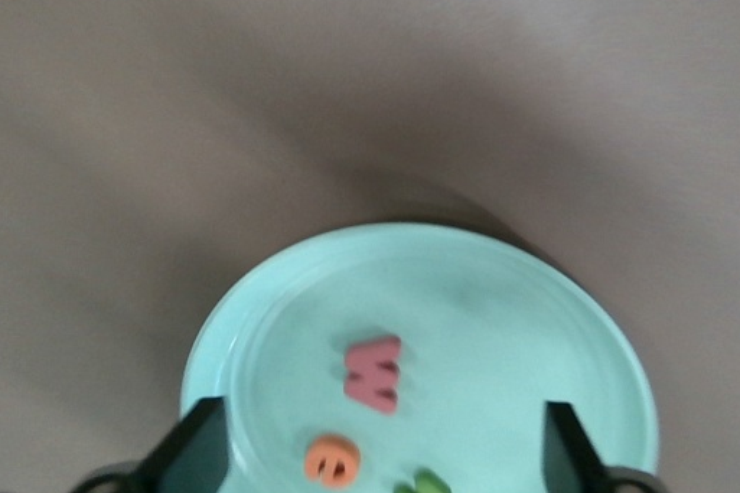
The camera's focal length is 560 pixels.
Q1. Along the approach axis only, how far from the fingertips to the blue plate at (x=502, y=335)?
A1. Approximately 0.073 meters.

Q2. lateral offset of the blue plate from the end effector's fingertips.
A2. 0.043 meters right.

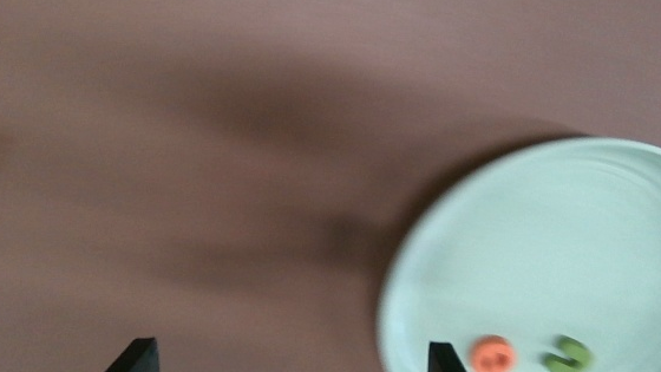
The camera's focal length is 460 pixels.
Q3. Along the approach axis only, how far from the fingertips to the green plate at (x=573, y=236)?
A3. Approximately 0.090 meters.

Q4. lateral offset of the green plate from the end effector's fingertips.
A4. 0.148 meters right.

